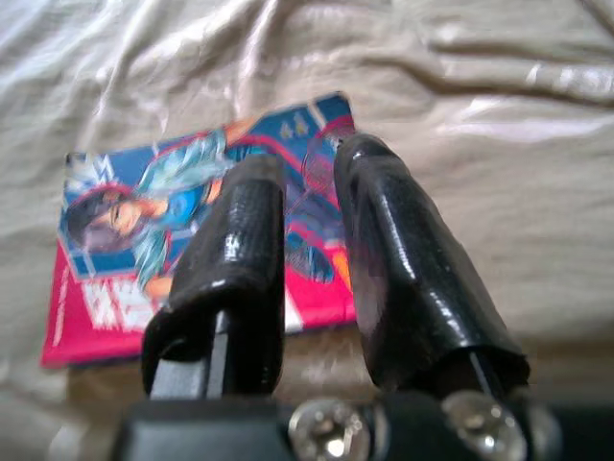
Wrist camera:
- Depth check: is the spot at pixel (554, 117) in front of the spot at pixel (460, 255) from the camera's point of view?
- no
- Depth check: is the spot at pixel (520, 148) in front of the spot at pixel (383, 174) from the camera's point of view?
- no
- Depth check: is the spot at pixel (161, 52) in front of the spot at pixel (478, 245) from the camera's point of view?
- no
- Where along the depth axis is the spot at pixel (200, 197), counting from the camera?
- Roughly 242 millimeters.
- How distant is the spot at pixel (460, 255) from the spot at pixel (200, 197)?
- Estimated: 198 millimeters.
